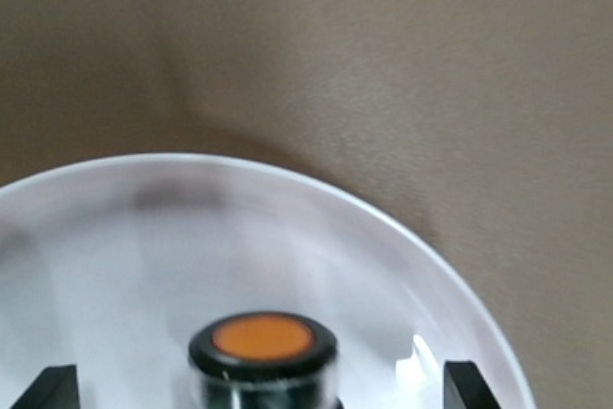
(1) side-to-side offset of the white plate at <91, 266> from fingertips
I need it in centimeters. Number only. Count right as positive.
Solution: -3.9
